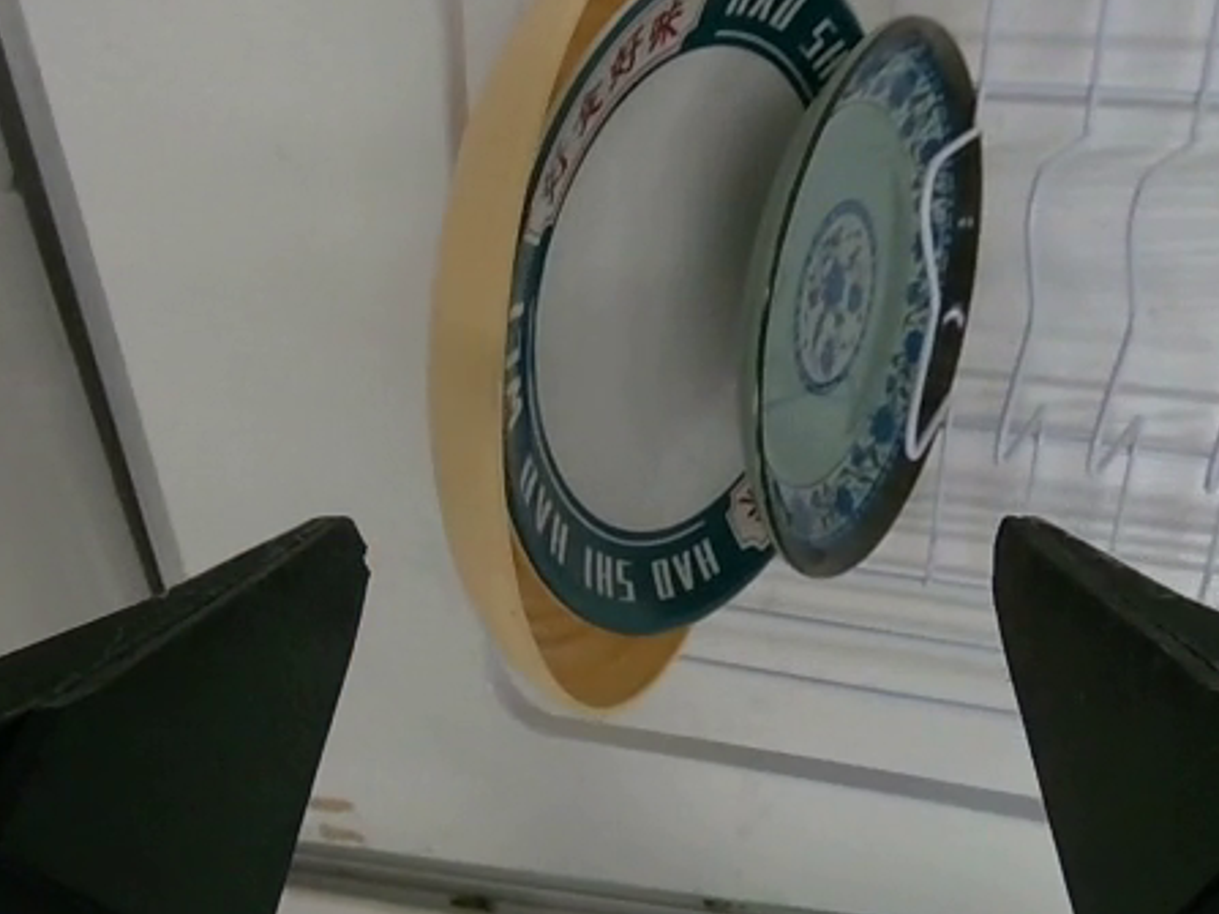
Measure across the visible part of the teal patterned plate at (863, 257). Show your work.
Actual size ≈ 14.3 cm
Edges: (807, 571), (910, 18)
Apparent size = √((910 - 807)² + (571 - 18)²) = 563 px
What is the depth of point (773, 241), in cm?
23.2
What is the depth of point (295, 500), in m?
0.470
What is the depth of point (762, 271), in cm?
23.5
